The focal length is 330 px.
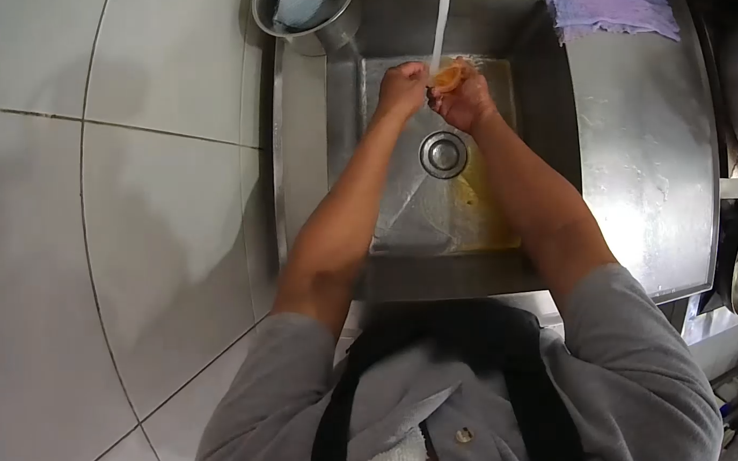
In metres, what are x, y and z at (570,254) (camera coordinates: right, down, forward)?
(0.195, 0.027, 0.278)

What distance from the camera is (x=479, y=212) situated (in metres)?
0.779

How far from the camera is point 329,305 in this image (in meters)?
0.336

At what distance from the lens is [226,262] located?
457mm

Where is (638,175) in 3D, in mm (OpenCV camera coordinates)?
(471, -85, 430)

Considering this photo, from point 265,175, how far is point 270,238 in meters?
0.111

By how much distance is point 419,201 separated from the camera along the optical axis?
79.0 centimetres

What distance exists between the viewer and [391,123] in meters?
0.416

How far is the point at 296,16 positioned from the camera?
419 millimetres

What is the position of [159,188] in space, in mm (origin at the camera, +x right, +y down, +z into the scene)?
(-259, -45, 344)

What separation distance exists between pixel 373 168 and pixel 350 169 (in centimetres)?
2.9

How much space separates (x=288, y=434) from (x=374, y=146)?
0.336m

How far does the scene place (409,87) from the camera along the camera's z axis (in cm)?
42.5

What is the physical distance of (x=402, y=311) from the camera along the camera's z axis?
499mm

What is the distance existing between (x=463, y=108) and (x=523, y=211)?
20.0 centimetres

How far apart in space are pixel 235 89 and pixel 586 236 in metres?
0.523

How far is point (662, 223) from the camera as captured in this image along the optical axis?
1.425ft
